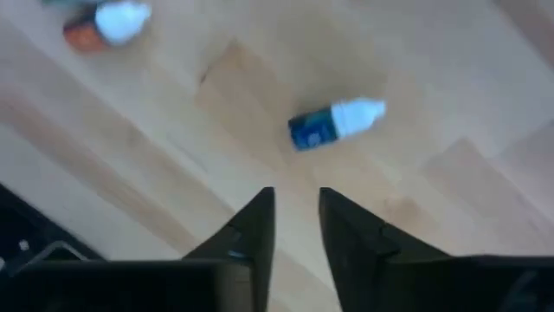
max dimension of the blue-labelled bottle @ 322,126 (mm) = 52
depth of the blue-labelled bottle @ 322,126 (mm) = 143
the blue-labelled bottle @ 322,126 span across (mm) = 18
